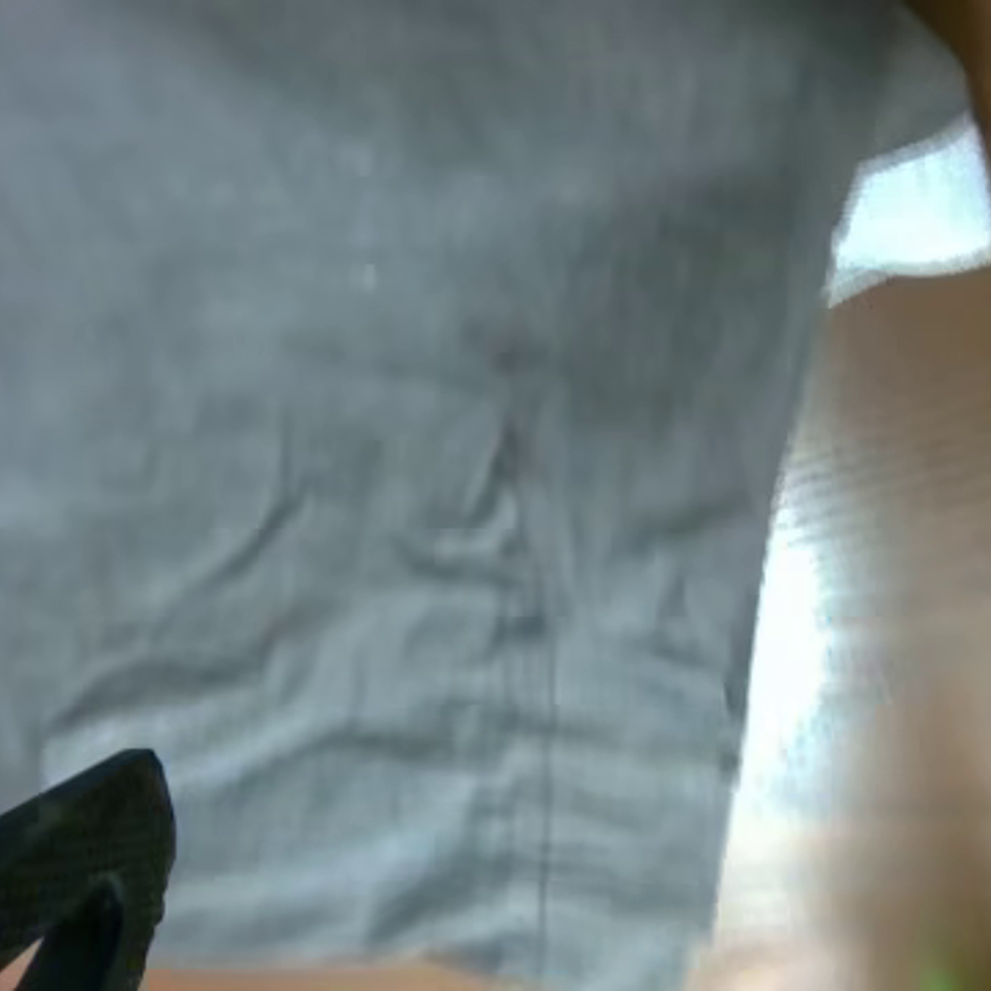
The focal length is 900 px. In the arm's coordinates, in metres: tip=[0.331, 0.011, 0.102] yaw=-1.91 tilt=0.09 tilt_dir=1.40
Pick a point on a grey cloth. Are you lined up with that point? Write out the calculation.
Grey cloth: pixel (276, 304)
Going straight down, the gripper lands at: (650, 427)
Error right in the image: about -0.082 m
Error up in the image: about 0.025 m
Image right, in the arm's axes = (cos(yaw), sin(yaw)) = (cos(-1.91), sin(-1.91)) = (-0.333, -0.943)
Image up, in the arm's axes = (-sin(yaw), cos(yaw)) = (0.943, -0.333)
Move = error right * image right + error up * image up = -0.082 * (-0.333, -0.943) + 0.025 * (0.943, -0.333) = (0.051, 0.069) m
Goal = tip + move = (0.331, 0.011) + (0.051, 0.069) = (0.382, 0.080) m
Distance to move = sqrt(0.051^2 + 0.069^2) = 0.086 m
Lined up (within 0.02 m)? 0.086 >= 0.02, so no
